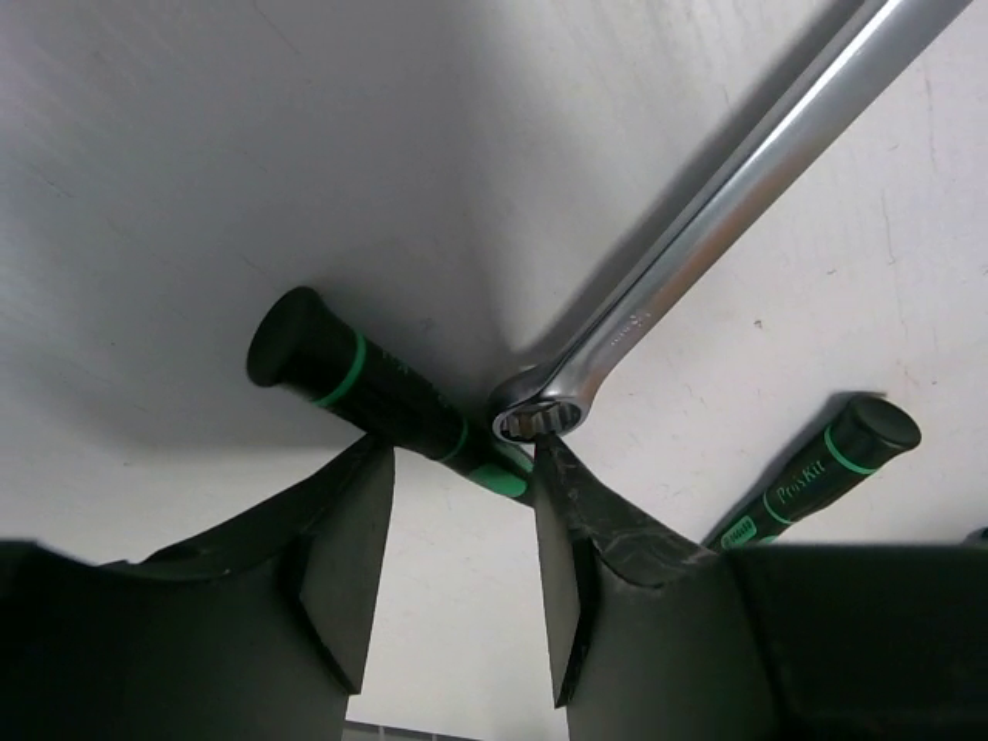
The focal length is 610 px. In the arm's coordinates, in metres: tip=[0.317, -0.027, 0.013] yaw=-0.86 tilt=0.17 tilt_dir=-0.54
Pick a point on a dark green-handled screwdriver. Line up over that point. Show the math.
Dark green-handled screwdriver: pixel (306, 351)
Where the gripper would land: (460, 444)
Gap right in the image ≈ -0.025 m
Gap up in the image ≈ 0.051 m
Image right, in the arm's axes = (cos(yaw), sin(yaw)) = (cos(-0.86), sin(-0.86)) = (0.652, -0.758)
Image up, in the arm's axes = (-sin(yaw), cos(yaw)) = (0.758, 0.652)
Move = gap right * image right + gap up * image up = -0.025 * (0.652, -0.758) + 0.051 * (0.758, 0.652) = (0.022, 0.052) m
Goal = tip + move = (0.317, -0.027) + (0.022, 0.052) = (0.339, 0.025) m
Distance to move = sqrt(0.022^2 + 0.052^2) = 0.056 m
Lined up to begin with (within 0.02 m)? 0.056 >= 0.02, so no
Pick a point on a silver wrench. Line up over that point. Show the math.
Silver wrench: pixel (550, 397)
Where the gripper would land: (460, 444)
Gap right in the image ≈ 0.020 m
Gap up in the image ≈ 0.021 m
Image right, in the arm's axes = (cos(yaw), sin(yaw)) = (cos(-0.86), sin(-0.86)) = (0.652, -0.758)
Image up, in the arm's axes = (-sin(yaw), cos(yaw)) = (0.758, 0.652)
Move = gap right * image right + gap up * image up = 0.020 * (0.652, -0.758) + 0.021 * (0.758, 0.652) = (0.029, -0.001) m
Goal = tip + move = (0.317, -0.027) + (0.029, -0.001) = (0.346, -0.028) m
Distance to move = sqrt(0.029^2 + (-0.001)^2) = 0.029 m
Lined up to begin with (within 0.02 m)? 0.029 >= 0.02, so no
